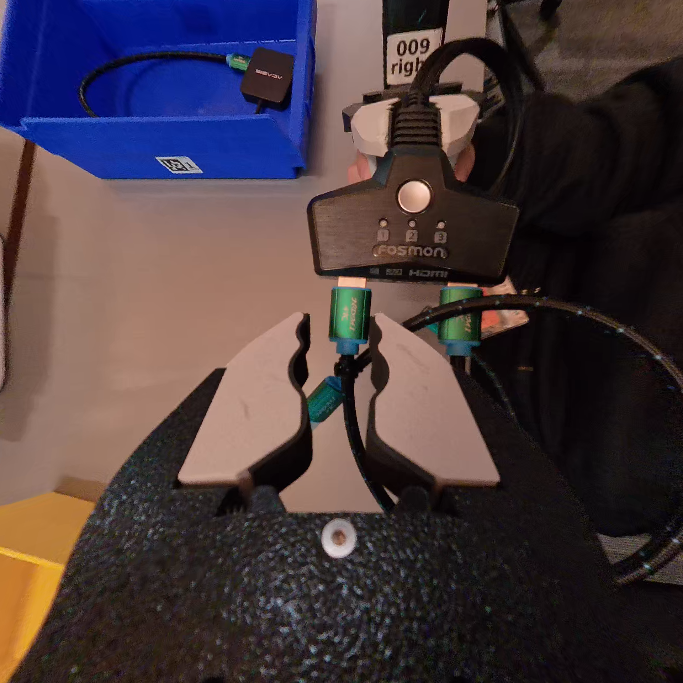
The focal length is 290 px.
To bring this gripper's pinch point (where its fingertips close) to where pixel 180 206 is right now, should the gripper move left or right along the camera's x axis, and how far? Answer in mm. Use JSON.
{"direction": "left", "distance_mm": 204}

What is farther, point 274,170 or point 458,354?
point 274,170

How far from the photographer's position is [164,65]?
15.00 inches

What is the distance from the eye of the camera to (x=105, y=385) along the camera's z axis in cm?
35.2

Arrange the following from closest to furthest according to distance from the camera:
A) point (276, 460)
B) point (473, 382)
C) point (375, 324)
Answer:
point (276, 460) < point (473, 382) < point (375, 324)

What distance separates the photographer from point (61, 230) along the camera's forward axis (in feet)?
1.230

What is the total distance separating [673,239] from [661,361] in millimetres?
211

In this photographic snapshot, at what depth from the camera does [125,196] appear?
0.372m

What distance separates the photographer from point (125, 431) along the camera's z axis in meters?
0.345

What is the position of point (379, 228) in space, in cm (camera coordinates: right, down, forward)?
(1.7, -5.1, 13.0)

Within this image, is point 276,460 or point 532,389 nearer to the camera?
point 276,460

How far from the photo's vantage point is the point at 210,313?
0.349 meters

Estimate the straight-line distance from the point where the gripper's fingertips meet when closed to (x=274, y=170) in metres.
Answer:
0.280

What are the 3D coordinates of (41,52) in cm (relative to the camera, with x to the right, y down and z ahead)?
(-32.5, -31.3, 31.1)

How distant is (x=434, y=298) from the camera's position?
1.079 feet

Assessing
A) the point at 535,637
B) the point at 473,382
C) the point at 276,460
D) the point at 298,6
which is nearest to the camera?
the point at 535,637

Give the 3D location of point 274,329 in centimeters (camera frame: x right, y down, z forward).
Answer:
(-2.6, -0.5, 11.2)

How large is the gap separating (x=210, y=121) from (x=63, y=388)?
35.6 cm

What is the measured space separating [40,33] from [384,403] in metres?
0.536

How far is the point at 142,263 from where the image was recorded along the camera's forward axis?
0.362 m

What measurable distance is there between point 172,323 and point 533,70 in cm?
143.2

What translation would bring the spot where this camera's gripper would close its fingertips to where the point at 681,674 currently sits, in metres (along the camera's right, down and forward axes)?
(0.340, 0.344, 0.143)

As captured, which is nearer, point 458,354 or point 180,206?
point 458,354

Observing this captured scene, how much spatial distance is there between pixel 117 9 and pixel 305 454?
1.885ft

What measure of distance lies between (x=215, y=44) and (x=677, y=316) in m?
0.591

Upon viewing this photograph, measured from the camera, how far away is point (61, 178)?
382 mm

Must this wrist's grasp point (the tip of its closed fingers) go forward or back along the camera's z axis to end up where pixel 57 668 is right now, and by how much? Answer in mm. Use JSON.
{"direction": "back", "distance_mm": 105}
